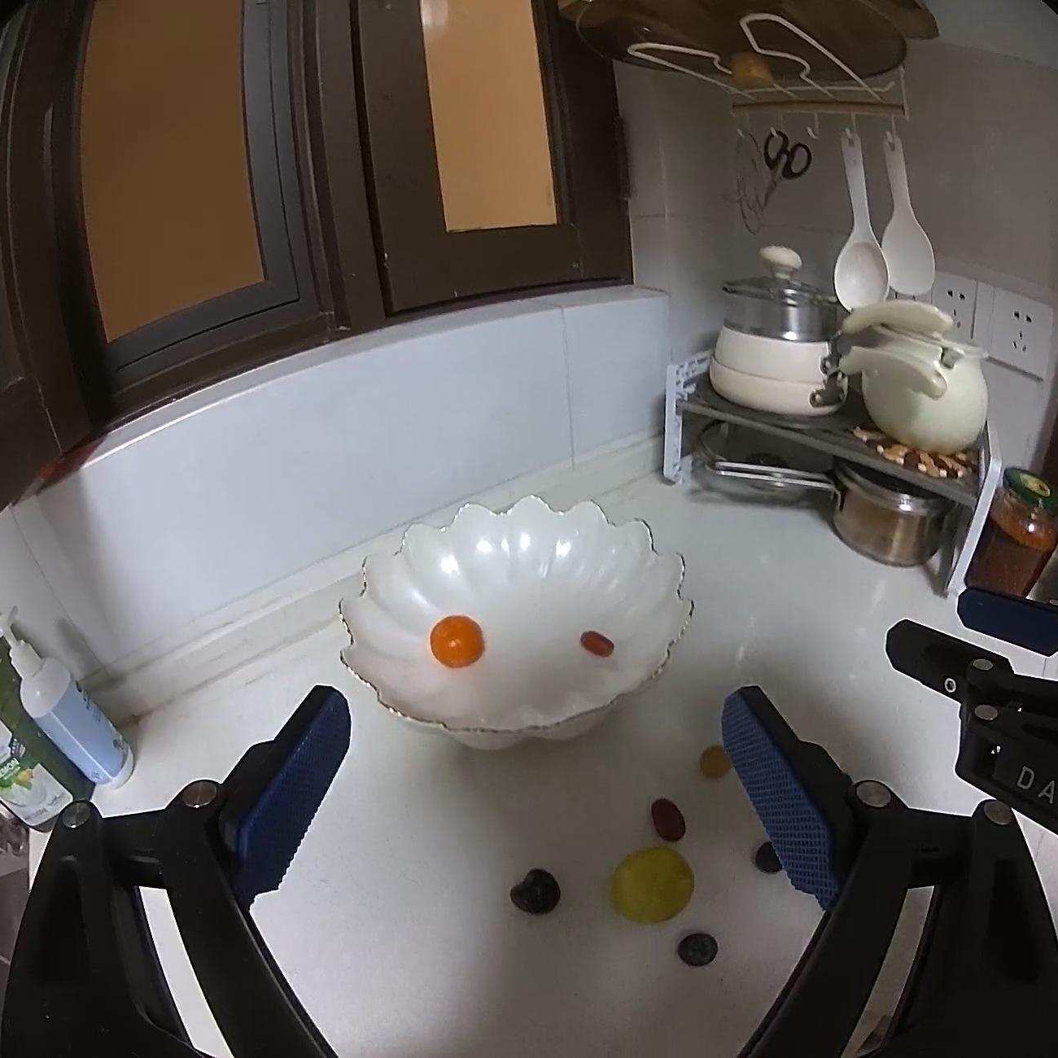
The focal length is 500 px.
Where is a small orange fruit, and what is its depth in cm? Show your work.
Position in the image: (457, 644)
Opposite edges: (430, 641), (483, 641)
Size in pixels = 483 - 430 = 53 px
Physical size ≈ 4.4 cm
Depth = focal length * physical size / size in pixels = 500 * 4.4 / 53 = 41.5 cm
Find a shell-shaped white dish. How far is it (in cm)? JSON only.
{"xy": [539, 574], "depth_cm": 49.8}
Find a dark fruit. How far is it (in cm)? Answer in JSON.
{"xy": [534, 894], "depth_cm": 23.9}
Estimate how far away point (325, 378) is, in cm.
39.6
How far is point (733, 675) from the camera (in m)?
0.384
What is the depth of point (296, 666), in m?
0.436
